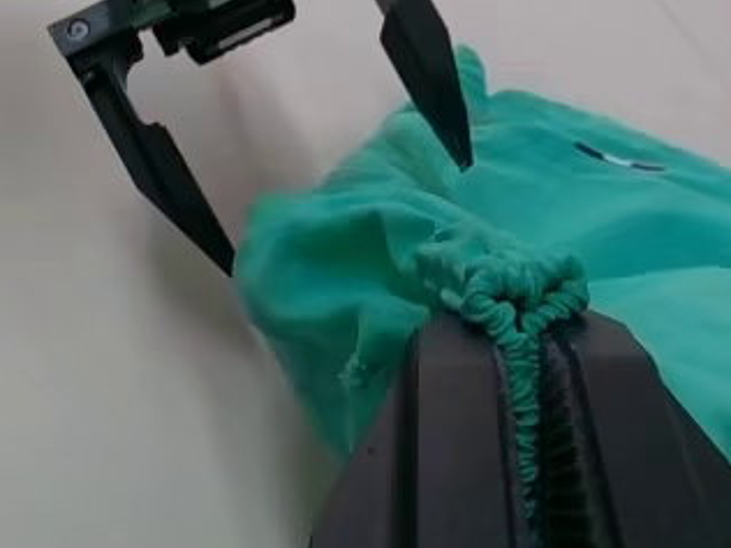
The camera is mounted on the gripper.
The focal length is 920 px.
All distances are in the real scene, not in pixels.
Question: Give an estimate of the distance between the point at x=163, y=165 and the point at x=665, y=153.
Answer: ~208 mm

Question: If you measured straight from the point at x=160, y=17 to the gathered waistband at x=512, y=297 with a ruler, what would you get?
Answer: ~191 mm

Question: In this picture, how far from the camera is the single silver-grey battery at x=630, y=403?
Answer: not in view

